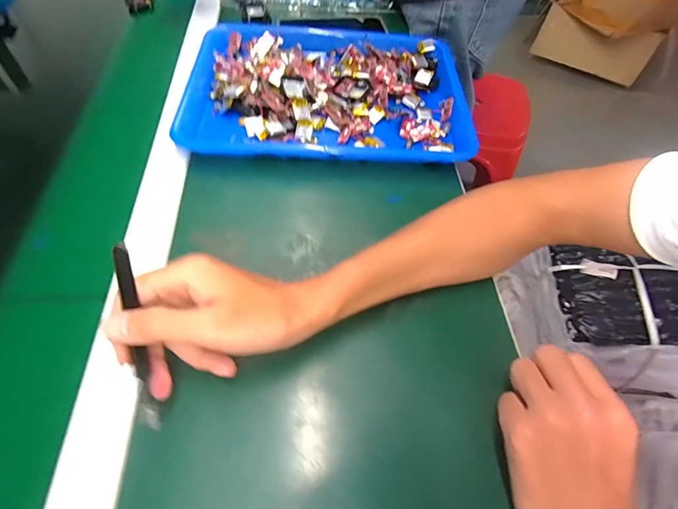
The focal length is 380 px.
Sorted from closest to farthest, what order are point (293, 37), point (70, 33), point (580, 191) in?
point (580, 191)
point (293, 37)
point (70, 33)

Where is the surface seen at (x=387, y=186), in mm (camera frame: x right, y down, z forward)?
(53, -74, 412)

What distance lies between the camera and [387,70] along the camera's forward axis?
0.48m

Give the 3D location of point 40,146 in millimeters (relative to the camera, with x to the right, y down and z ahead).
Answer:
(-1510, -549, 1921)

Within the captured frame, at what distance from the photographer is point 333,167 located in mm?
417

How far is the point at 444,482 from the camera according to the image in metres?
0.26

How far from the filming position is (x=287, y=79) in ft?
1.52

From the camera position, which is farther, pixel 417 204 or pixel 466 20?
pixel 466 20

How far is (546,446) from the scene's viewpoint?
0.23 metres

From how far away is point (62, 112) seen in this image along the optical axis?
1971mm

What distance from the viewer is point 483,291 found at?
1.112ft

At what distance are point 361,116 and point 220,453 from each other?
1.231 ft

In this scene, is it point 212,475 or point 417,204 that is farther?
point 417,204

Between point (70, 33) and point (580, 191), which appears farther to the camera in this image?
point (70, 33)

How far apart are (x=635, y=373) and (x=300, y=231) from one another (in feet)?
2.19

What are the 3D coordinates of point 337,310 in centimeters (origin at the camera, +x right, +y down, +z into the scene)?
(-0.1, 4.1, 27.7)

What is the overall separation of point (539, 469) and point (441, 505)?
0.230 ft

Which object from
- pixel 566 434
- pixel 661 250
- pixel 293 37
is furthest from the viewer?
pixel 293 37

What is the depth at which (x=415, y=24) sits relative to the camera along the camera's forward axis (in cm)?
59.2

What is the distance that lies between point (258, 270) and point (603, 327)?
2.016 feet

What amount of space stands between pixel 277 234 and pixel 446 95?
29.2cm

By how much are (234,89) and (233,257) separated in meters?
0.21

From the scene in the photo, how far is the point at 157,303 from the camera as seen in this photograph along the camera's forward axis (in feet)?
0.83
